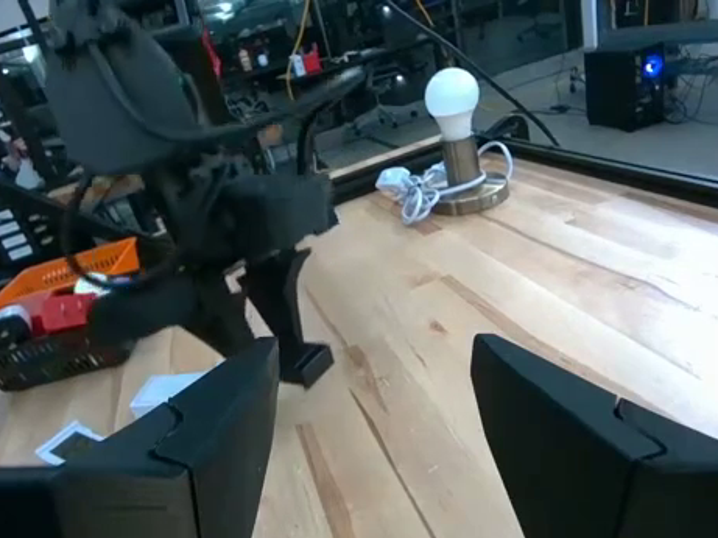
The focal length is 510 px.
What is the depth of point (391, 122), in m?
4.285
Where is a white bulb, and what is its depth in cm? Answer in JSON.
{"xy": [454, 88], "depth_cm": 57.4}
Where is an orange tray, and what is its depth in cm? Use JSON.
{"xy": [111, 259], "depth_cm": 62.5}
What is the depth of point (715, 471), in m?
0.047
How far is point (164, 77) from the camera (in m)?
0.229
